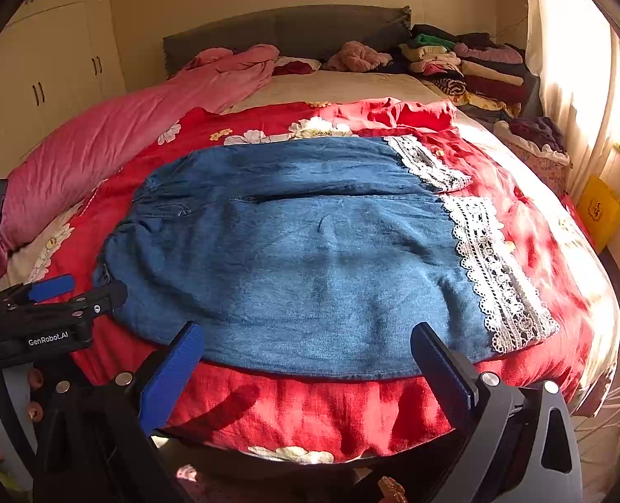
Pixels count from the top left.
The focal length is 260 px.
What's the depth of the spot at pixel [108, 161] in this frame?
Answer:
About 47.1 centimeters
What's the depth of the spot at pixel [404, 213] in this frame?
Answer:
About 26.5 centimeters
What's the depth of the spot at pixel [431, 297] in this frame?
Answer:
About 19.9 centimeters
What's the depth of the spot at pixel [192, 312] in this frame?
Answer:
About 20.7 centimeters
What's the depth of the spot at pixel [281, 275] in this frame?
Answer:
About 22.9 centimeters
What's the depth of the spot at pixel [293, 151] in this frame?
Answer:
About 38.3 centimeters
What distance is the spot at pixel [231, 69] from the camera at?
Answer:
About 112.7 centimeters
